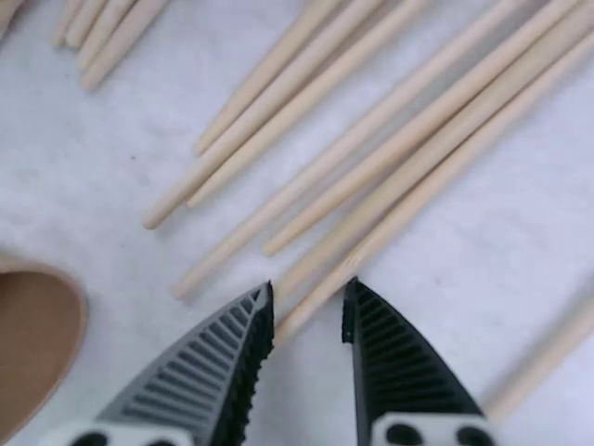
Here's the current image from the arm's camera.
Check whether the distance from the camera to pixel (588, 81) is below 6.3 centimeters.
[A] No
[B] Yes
A
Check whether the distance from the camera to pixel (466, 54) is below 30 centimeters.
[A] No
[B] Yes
B
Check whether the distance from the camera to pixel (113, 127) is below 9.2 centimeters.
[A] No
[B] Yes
A
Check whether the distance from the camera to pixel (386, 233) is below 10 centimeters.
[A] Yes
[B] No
B
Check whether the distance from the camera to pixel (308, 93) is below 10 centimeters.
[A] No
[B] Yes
A
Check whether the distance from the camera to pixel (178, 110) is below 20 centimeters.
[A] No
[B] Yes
B
